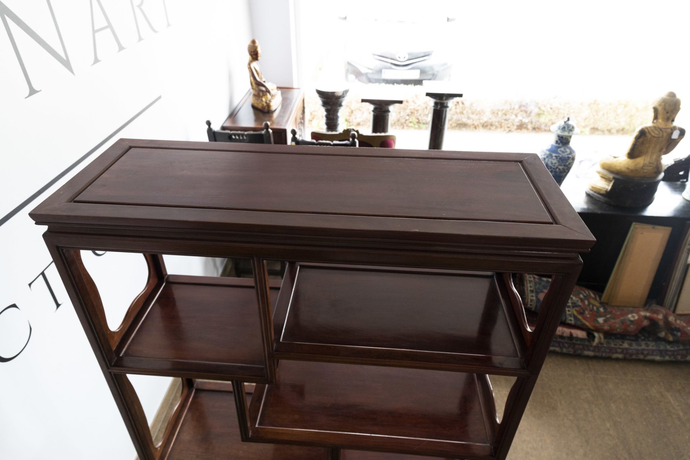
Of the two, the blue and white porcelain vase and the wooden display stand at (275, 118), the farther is the wooden display stand.
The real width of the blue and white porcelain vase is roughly 0.5 feet.
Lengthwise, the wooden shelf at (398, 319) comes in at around 1.9 feet.
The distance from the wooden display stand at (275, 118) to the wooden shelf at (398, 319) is 5.6 feet.
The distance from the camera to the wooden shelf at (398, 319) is 4.4 feet.
